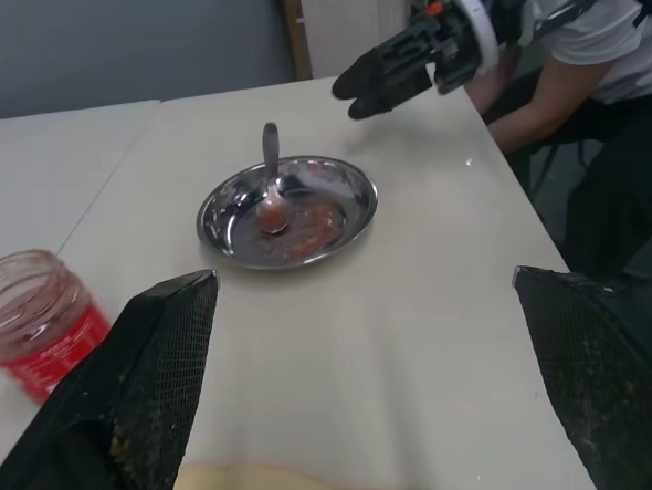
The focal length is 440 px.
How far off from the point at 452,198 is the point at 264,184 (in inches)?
6.27

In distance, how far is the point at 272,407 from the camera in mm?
239

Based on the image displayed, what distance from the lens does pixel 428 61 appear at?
0.327 m

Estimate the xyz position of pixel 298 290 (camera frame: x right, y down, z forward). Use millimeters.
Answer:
(-19, 32, 303)

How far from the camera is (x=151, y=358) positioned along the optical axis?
0.066m

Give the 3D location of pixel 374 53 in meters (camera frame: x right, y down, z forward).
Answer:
(0.037, -0.149, 0.336)

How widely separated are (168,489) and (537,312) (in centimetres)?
7.8

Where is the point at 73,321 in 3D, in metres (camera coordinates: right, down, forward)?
(-0.137, 0.042, 0.236)

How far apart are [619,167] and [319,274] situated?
824 mm

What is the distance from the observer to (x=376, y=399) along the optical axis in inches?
9.21

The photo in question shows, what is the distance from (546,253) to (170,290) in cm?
28.1

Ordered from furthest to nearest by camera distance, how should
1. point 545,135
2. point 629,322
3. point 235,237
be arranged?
point 545,135 → point 235,237 → point 629,322

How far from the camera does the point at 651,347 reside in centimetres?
6.1

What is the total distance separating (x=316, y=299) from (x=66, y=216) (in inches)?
10.99

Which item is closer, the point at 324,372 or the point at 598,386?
the point at 598,386

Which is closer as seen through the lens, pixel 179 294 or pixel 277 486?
pixel 179 294

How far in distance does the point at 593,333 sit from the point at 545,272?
22mm

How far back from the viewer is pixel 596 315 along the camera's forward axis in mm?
70

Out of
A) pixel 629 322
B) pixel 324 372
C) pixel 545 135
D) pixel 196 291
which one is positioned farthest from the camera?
pixel 545 135

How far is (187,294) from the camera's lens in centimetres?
8.2

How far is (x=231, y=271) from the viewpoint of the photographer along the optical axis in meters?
0.327

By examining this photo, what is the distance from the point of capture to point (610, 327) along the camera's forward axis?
6.7 centimetres

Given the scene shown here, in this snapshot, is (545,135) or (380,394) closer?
(380,394)
